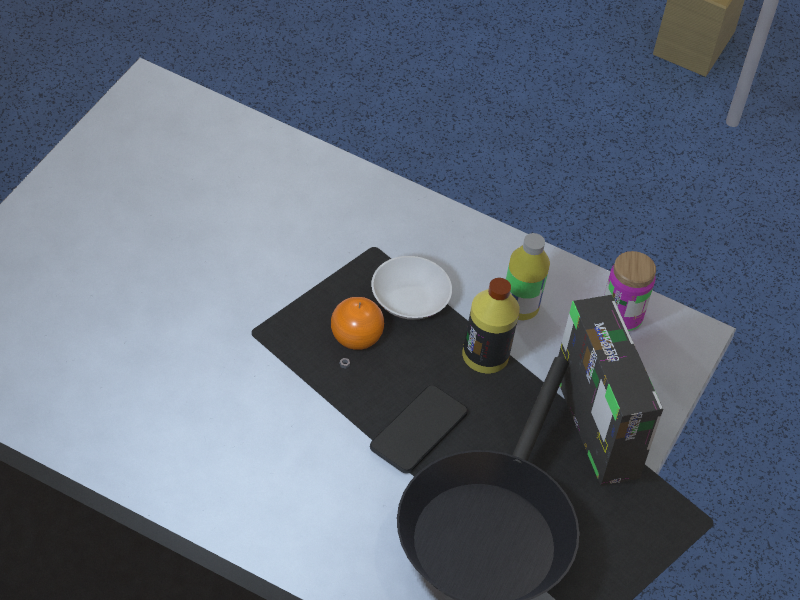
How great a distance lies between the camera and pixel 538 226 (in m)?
3.832

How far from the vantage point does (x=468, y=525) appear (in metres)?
2.557

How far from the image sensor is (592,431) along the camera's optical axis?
2.621m

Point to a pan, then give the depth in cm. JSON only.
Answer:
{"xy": [491, 518], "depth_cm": 256.8}

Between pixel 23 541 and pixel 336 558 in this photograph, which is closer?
pixel 23 541

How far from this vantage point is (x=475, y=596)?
8.163 ft

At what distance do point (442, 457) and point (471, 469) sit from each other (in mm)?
47

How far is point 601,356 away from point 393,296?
14.71 inches

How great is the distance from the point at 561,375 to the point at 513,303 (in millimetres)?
119

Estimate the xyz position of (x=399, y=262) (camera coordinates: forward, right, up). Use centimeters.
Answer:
(281.2, -0.1, 5.5)

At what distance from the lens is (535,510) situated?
2.583 meters

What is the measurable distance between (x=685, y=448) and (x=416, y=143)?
87.9 cm

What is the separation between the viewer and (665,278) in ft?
12.388

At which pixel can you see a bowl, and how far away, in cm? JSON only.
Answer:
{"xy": [411, 287], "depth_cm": 281.2}

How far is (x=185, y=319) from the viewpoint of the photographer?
2.740m

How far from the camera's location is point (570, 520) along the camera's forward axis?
2.537 metres

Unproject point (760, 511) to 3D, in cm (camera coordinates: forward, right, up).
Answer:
(344.2, 64.4, -37.8)

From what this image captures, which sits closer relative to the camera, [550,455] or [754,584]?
[550,455]
